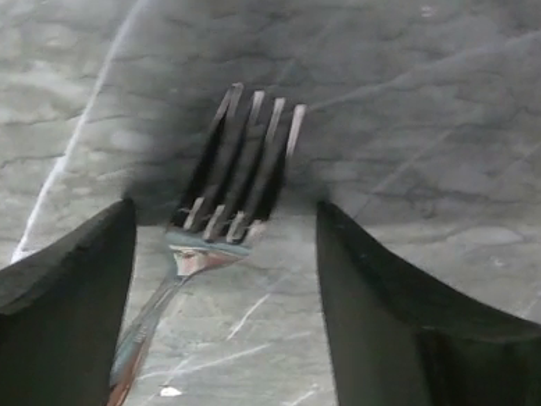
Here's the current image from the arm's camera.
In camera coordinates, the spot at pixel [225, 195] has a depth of 6 inches.
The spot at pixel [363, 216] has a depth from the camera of 6 inches.
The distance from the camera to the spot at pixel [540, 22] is 4 inches.
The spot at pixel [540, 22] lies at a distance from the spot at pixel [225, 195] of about 3 inches.
